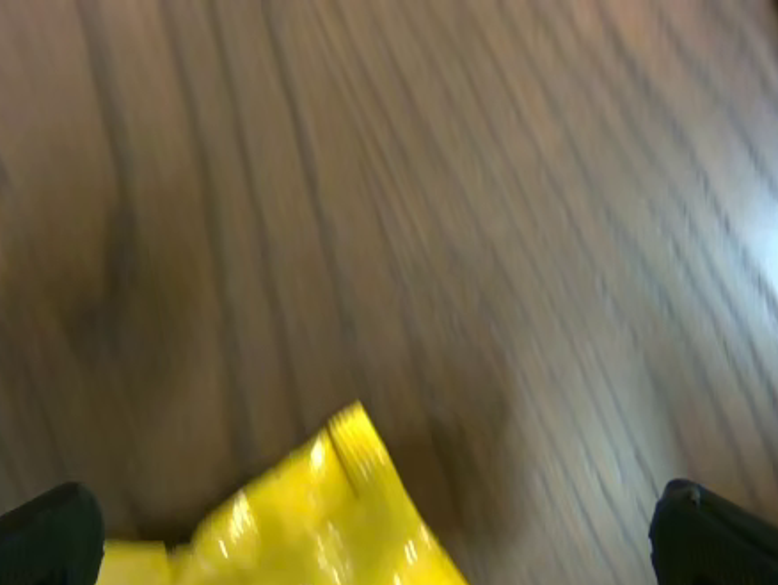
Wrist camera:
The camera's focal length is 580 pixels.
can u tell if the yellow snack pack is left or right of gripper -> Left
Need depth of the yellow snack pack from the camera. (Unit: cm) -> ~13.9 centimetres
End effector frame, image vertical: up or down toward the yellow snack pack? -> Down
